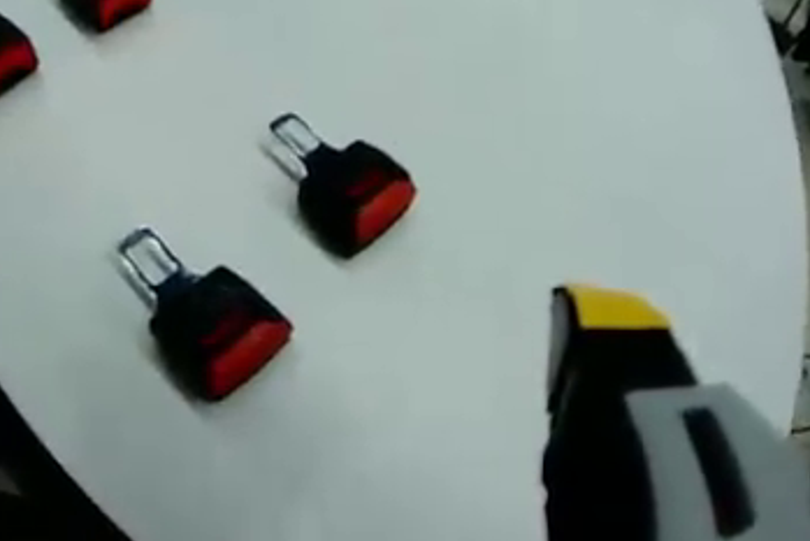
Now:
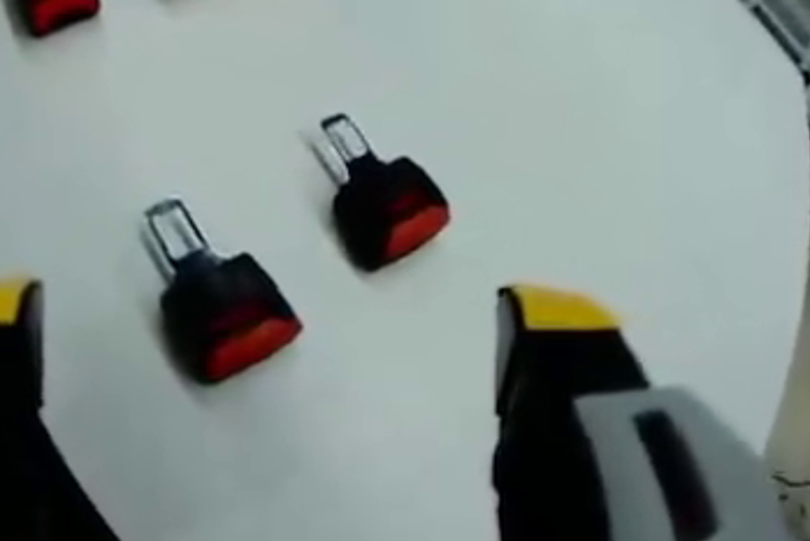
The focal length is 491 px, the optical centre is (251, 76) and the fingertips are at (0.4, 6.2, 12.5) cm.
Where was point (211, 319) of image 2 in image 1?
[201, 336]
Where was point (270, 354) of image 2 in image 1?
[268, 360]
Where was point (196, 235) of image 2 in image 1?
[170, 258]
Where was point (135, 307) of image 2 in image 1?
[129, 340]
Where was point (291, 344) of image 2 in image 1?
[286, 346]
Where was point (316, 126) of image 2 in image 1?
[266, 130]
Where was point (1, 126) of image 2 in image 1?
out of view
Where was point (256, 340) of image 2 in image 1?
[250, 348]
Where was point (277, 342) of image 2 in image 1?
[271, 347]
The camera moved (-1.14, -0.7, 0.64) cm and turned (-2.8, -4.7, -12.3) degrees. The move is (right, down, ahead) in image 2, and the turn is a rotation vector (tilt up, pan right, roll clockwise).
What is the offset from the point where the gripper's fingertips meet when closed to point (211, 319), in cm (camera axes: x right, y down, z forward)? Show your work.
Match in image 1: (201, 336)
Lens distortion: noticeable, but triangulation still works here
With the camera's turn undone = (201, 336) rotated by (2.8, 4.7, 12.3) degrees = (192, 292)
Disparity in y = 292 − 319 = -27 px
Pixels from centre = 292 − 76 = 216 px
Depth = (focal length × move down − pixels from centre × move ahead) / disparity = (491 × (-0.7) − 216 × 0.64) / (-27) = (-343.7 − 138.24) / (-27) = -481.94 / (-27) = 17.8 cm
Right of the camera ≈ -1.6 cm
Down from the camera ≈ 9.6 cm
Offset = (right, down, depth) − fingertips = (-1.6, 9.6, 17.8) − (0.4, 6.2, 12.5) = (-2.0, 3.4, 5.3) cm
If I closed now, would that point be between the fingertips? no
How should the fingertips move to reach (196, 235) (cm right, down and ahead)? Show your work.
Match in image 1: (170, 258)
Lens distortion: too large to triangulate
Estimated depth ≈ 22.6 cm
Right of the camera ≈ -2.7 cm
Down from the camera ≈ 7.6 cm
Offset = (right, down, depth) − fingertips = (-2.7, 7.6, 22.6) − (0.4, 6.2, 12.5) = (-3.1, 1.4, 10.1) cm
If I closed now, would that point be between the fingertips? no
